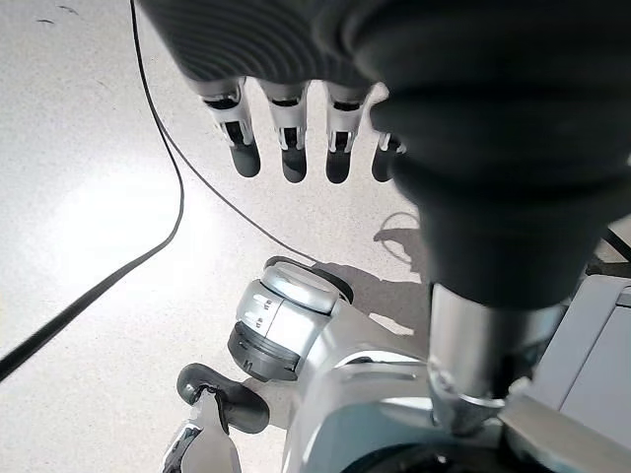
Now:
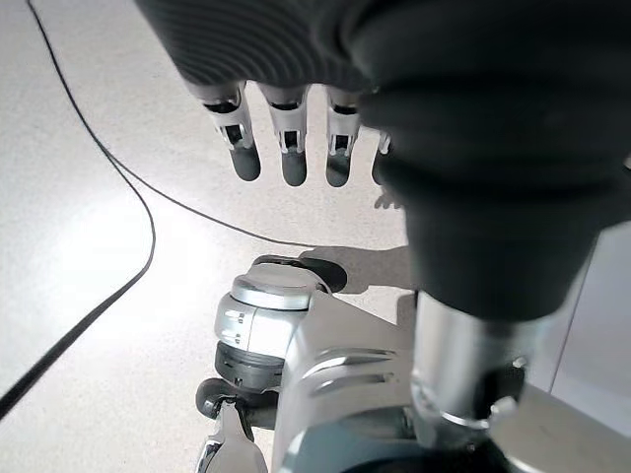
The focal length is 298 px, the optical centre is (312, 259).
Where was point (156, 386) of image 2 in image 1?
[142, 357]
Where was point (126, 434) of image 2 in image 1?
[100, 397]
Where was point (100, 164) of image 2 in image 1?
[150, 133]
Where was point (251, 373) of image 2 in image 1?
[263, 360]
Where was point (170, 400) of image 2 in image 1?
[152, 374]
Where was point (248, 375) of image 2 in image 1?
[260, 362]
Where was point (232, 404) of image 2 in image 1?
[212, 394]
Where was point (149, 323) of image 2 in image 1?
[153, 294]
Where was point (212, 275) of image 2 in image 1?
[226, 263]
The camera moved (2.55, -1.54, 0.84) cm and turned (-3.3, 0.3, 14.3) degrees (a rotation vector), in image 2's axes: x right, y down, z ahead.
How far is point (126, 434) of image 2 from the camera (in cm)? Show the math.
Match in image 1: (100, 397)
Lens distortion: small
Without the rotation = (100, 397) rotated by (3.3, -0.3, -14.3) degrees = (141, 424)
Disparity in x = 141 - 126 = 15 px
Pixels from centre = 141 - 312 = -171 px
Depth = (focal length × move right - pixels from centre × move ahead) / disparity = (298 × 2.55 - (-171) × 0.84) / 15 = (759.9 - (-143.64)) / 15 = 903.54 / 15 = 60.2 cm
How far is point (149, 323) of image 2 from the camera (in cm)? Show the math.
Match in image 1: (153, 294)
Lens distortion: small
Without the rotation = (153, 294) rotated by (3.3, -0.3, -14.3) degrees = (164, 315)
Disparity in x = 164 - 149 = 15 px
Pixels from centre = 164 - 312 = -148 px
Depth = (focal length × move right - pixels from centre × move ahead) / disparity = (298 × 2.55 - (-148) × 0.84) / 15 = (759.9 - (-124.32)) / 15 = 884.22 / 15 = 58.9 cm
